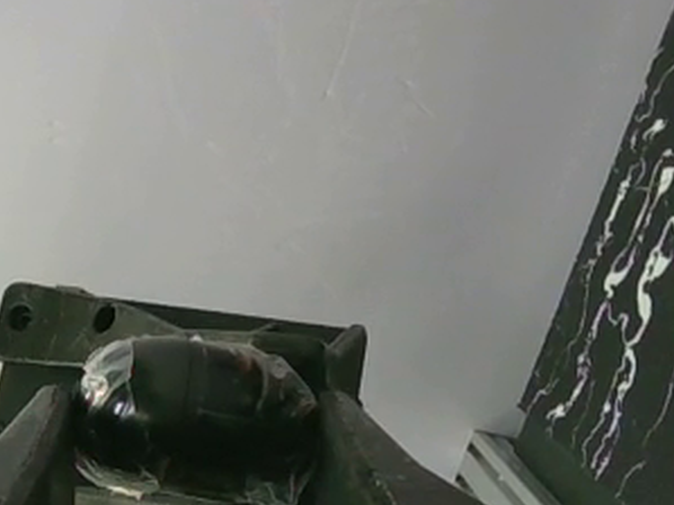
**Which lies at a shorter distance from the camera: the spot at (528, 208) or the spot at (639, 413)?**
the spot at (639, 413)

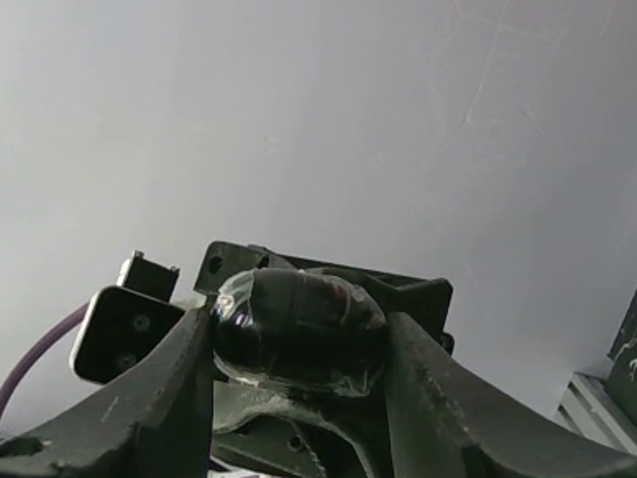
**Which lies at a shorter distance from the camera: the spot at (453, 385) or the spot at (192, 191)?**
the spot at (453, 385)

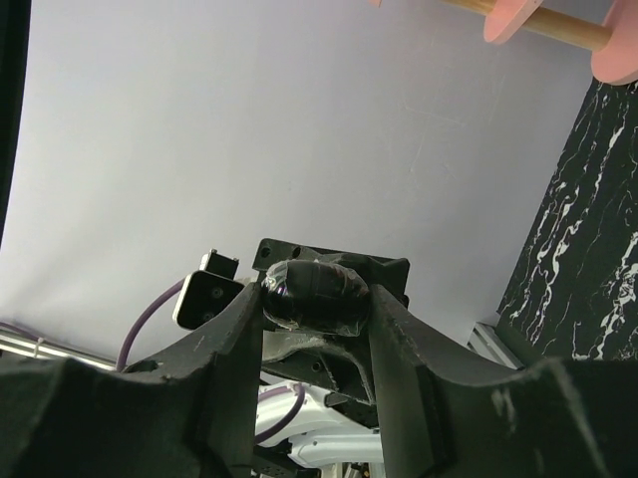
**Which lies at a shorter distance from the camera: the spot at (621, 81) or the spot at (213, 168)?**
the spot at (621, 81)

